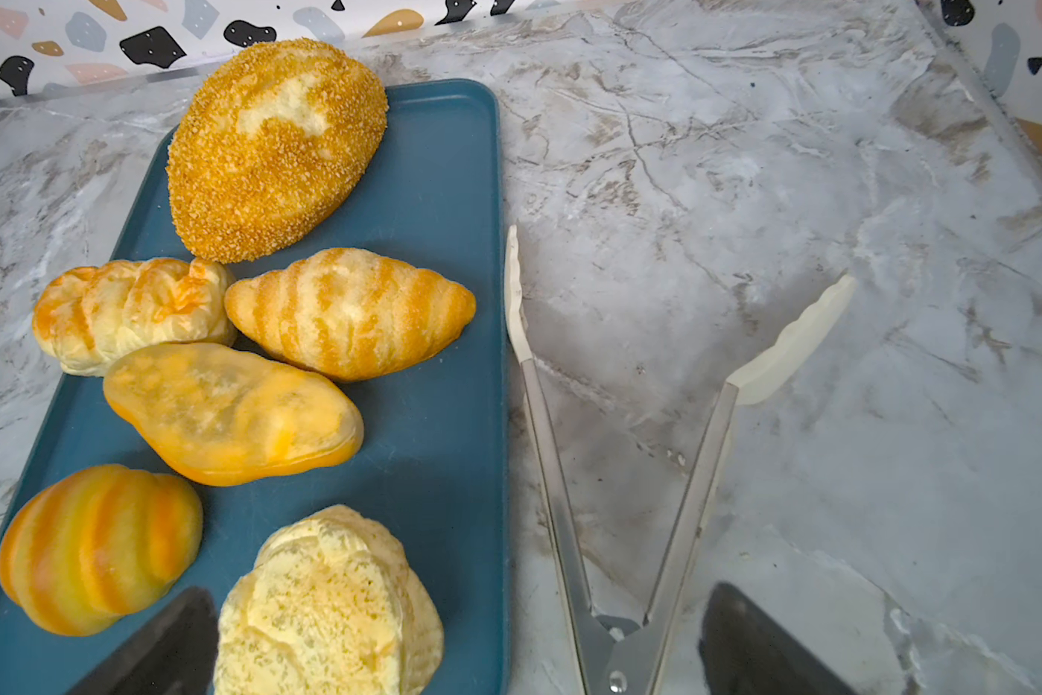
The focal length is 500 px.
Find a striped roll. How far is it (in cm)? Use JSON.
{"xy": [351, 312], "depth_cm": 25.0}
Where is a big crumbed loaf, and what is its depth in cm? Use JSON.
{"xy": [273, 153], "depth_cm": 27.8}
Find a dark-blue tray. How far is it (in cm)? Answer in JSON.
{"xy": [435, 193], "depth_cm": 33.7}
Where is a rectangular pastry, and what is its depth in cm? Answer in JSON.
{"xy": [126, 312], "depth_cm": 27.0}
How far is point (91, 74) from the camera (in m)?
0.508
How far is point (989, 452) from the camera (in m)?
0.221
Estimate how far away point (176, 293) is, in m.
0.278
